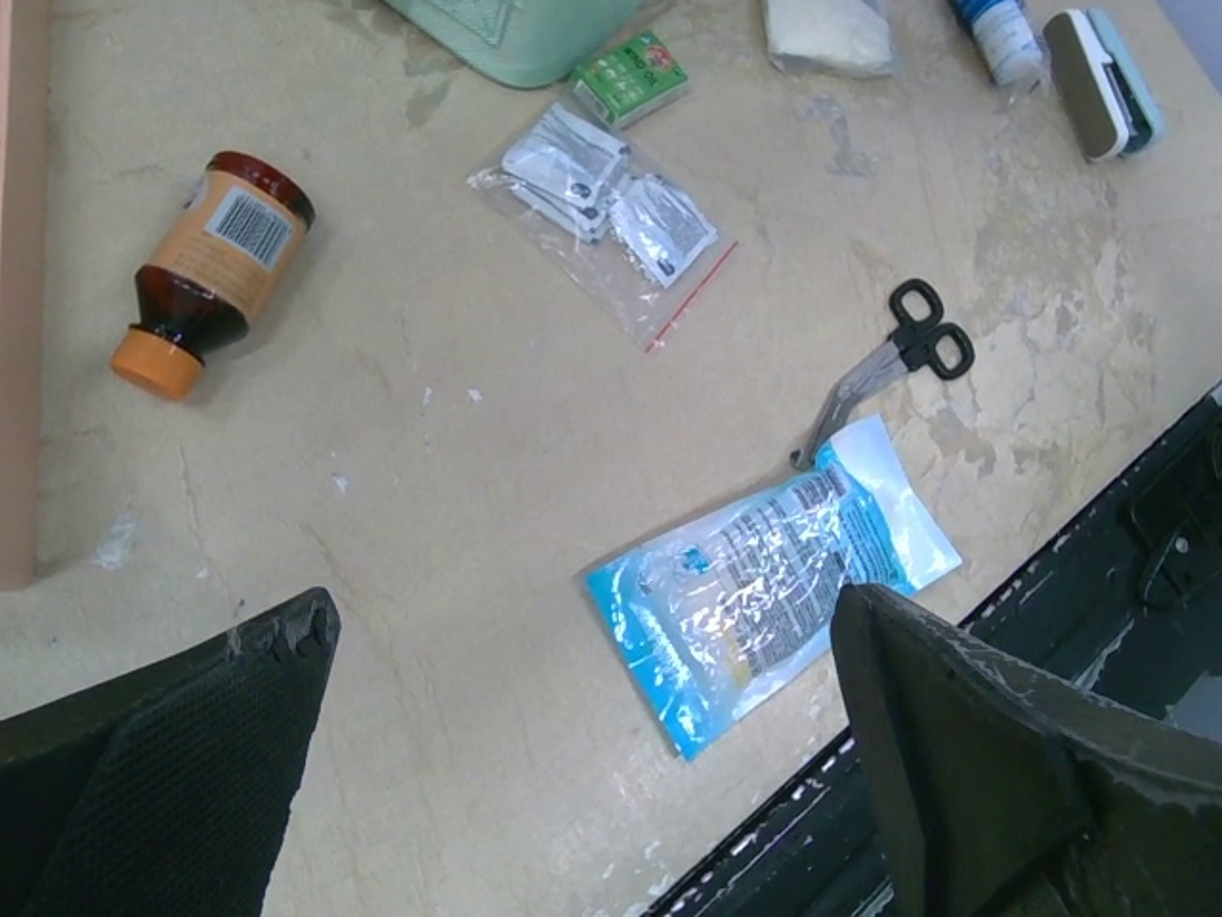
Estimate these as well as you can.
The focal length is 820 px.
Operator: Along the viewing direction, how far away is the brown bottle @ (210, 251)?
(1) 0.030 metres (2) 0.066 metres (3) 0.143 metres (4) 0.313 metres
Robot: 4
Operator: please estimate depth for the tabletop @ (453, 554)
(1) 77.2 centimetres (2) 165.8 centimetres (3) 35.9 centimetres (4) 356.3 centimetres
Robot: 3
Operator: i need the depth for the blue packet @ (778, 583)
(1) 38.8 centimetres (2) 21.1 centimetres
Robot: 1
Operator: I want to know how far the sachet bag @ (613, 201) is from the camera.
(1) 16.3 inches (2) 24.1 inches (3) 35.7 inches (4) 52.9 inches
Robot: 1
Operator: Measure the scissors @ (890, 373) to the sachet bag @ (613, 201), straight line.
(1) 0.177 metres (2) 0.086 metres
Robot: 1
